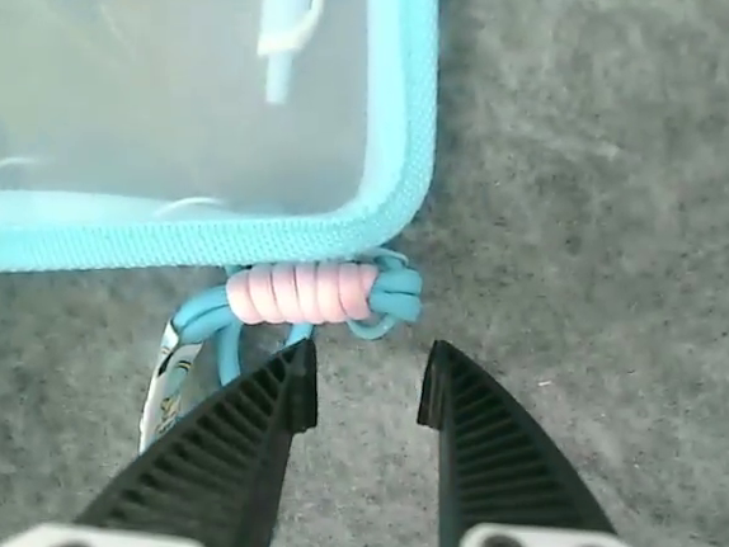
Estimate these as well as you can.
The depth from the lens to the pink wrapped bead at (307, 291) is 14.1 centimetres.
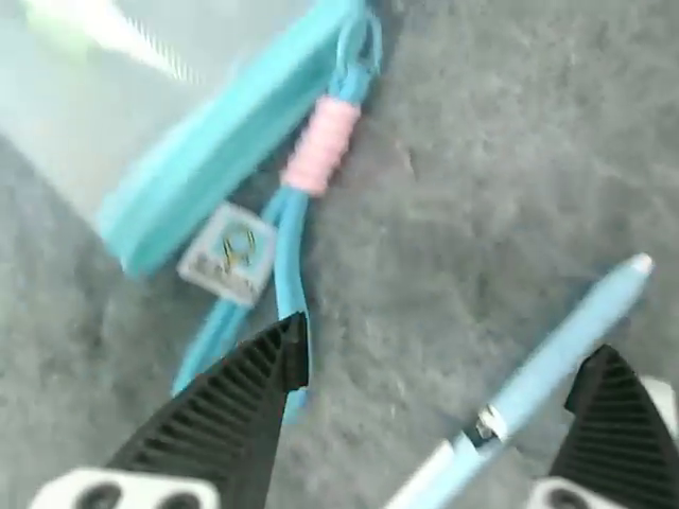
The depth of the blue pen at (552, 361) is 15.9 centimetres.
